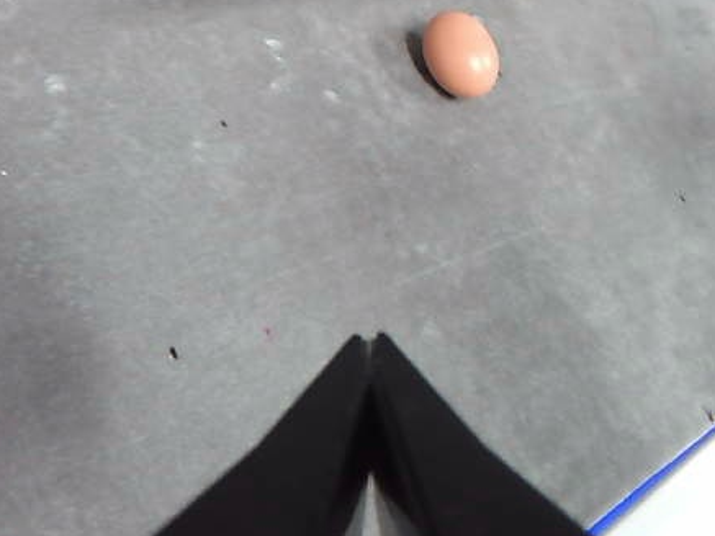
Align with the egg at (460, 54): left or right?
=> right
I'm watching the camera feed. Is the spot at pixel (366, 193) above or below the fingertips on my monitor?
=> above
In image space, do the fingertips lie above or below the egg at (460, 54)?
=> below
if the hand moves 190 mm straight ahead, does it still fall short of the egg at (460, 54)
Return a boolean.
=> true
